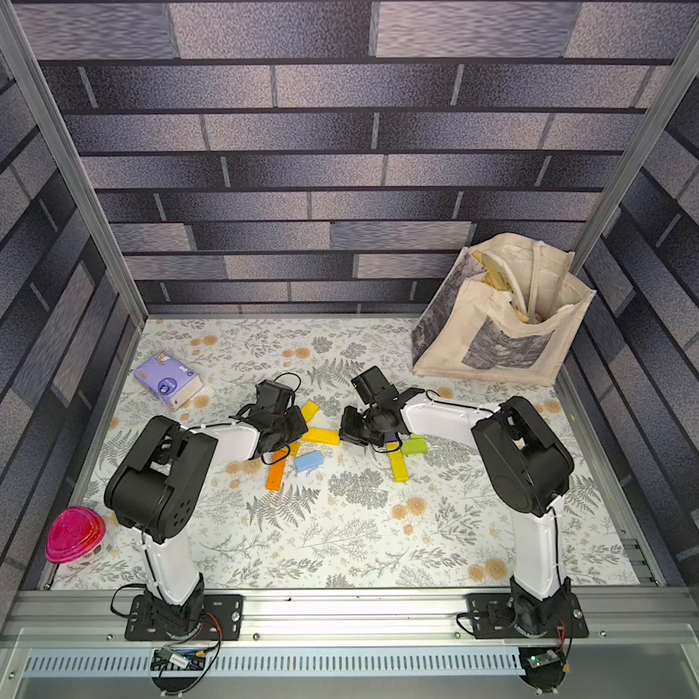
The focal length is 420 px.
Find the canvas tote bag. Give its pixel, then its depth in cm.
(500, 307), 88.9 cm
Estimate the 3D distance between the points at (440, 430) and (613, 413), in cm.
58.5
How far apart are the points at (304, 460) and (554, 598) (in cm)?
51.9
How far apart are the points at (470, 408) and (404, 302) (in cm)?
67.3
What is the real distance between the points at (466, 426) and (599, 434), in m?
0.669
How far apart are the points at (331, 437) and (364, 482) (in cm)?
12.8
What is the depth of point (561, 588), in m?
0.650
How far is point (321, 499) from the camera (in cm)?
89.8
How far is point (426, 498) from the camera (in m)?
0.899
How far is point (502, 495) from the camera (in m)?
0.569
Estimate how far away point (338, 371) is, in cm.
111.2
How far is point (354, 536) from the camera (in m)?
0.849
